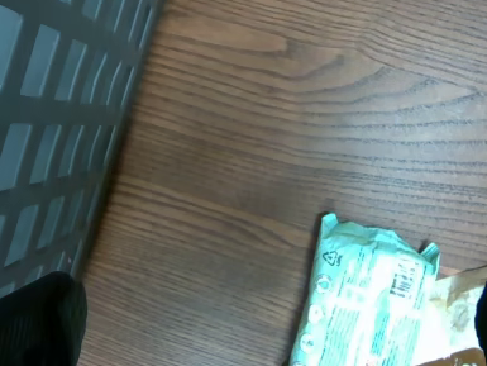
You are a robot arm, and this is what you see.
Moving the teal packet toward the grey basket at 15,5: is that a move to the left or to the right in this view?
[a] right
[b] left
Answer: b
Using the teal packet as the origin, is the grey basket at 15,5 up or down along the image's vertical axis?
[a] down
[b] up
Answer: b
If the grey basket at 15,5 stays put, does the teal packet need a nudge closer to the camera or farther from the camera to meet it?
[a] farther
[b] closer
Answer: b
